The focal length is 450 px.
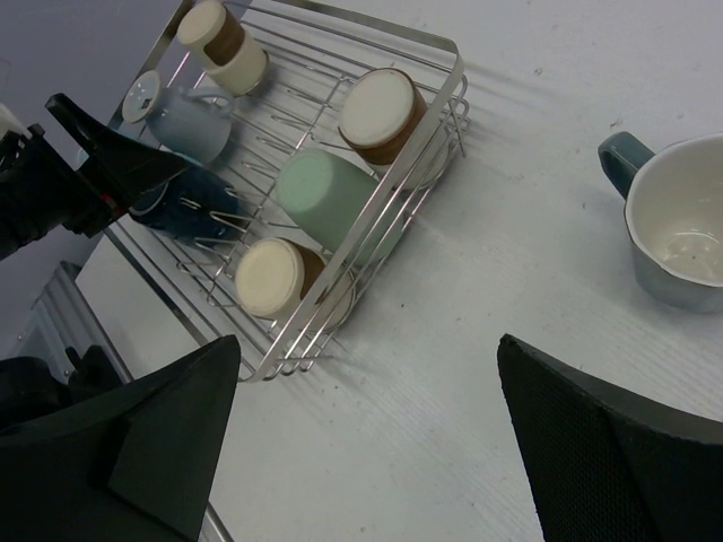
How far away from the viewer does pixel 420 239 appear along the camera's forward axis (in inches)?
16.37

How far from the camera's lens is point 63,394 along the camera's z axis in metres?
0.485

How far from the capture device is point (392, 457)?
37.8 cm

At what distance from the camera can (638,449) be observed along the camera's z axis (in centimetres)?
7.0

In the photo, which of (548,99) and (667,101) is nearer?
(667,101)

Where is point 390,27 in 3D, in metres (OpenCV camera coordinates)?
(0.016, -0.205, 0.360)

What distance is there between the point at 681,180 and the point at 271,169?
416 millimetres

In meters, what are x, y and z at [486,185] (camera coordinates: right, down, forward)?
(0.104, -0.083, 0.398)

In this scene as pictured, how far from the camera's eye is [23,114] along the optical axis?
573 mm

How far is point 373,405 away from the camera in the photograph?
397 mm

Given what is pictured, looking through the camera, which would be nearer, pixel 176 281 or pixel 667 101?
pixel 667 101

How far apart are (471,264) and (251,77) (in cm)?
36.2

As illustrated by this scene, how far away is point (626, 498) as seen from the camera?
0.241 feet

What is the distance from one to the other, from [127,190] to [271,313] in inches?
6.90

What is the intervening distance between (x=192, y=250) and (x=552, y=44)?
46.3 centimetres

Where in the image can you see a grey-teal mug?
(678, 226)

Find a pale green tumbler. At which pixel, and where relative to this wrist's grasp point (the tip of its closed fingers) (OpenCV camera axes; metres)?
(328,192), offset (-0.029, -0.078, 0.166)

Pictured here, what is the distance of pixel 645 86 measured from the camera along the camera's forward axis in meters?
0.353

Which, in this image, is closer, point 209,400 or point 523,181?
point 209,400
